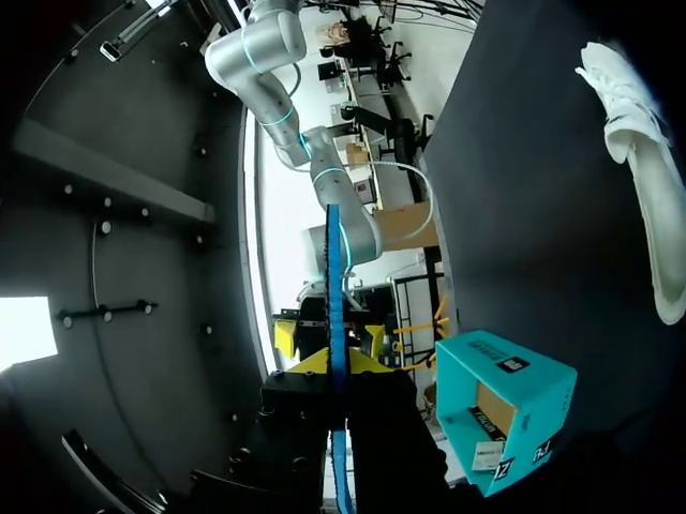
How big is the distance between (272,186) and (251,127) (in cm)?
115.5

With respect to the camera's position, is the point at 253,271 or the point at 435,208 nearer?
the point at 435,208

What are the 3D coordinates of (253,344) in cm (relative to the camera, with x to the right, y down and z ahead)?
(-124.4, 116.7, 292.2)

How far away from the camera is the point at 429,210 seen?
219.2 centimetres

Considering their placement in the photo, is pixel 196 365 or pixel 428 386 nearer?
pixel 196 365

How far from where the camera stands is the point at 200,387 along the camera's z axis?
2274 millimetres

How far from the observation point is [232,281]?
2.981 meters

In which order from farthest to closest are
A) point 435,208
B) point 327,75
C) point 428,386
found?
point 327,75 → point 428,386 → point 435,208

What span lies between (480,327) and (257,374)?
3208mm

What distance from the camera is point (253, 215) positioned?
9.962 feet

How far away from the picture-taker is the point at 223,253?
2.999 meters

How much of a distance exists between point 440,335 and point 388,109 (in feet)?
12.452

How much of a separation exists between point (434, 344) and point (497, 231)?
3.068 meters

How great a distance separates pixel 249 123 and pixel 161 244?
241.3 centimetres

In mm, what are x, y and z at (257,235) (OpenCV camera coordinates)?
(-1239, -414, 3217)

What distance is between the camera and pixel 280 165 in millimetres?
3332

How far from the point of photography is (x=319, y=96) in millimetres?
3376

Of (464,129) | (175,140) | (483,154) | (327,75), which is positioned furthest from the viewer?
(327,75)

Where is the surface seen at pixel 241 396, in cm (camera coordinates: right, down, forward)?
(-161.6, 219.2, 297.4)

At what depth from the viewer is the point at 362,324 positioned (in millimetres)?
262

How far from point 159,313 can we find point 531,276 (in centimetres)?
295.7

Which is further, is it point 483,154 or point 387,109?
point 387,109

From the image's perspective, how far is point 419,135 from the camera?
2111 millimetres
